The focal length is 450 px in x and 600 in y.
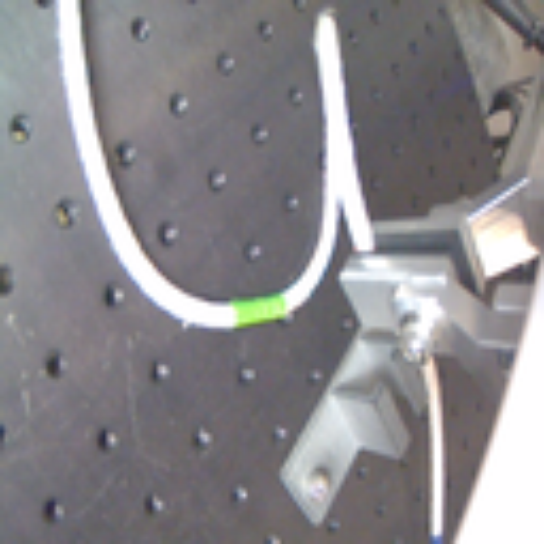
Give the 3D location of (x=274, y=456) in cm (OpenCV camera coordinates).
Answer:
(0.2, 5.5, 17.2)

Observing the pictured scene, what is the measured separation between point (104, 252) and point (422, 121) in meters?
0.19

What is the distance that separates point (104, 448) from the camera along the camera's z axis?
0.13 meters

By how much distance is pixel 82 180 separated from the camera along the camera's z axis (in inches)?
5.12

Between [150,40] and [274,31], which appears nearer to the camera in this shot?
[150,40]

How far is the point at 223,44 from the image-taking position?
162 mm

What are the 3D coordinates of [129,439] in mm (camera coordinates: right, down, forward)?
(-45, 41, 137)

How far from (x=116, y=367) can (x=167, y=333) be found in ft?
0.07

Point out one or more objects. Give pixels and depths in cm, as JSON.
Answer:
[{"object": "angled grey bracket", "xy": [363, 414], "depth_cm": 18.1}]

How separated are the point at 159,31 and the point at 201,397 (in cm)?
9.8

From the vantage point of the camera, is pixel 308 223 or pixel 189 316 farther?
pixel 308 223

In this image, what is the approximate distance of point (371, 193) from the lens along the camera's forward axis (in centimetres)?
21.0

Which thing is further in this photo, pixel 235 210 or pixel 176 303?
pixel 235 210

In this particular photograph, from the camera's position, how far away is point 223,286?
160 millimetres

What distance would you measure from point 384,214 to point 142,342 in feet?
0.43

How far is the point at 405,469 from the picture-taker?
0.22 meters

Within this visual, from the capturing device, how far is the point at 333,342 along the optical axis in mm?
192

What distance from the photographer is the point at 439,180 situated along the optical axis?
249 mm
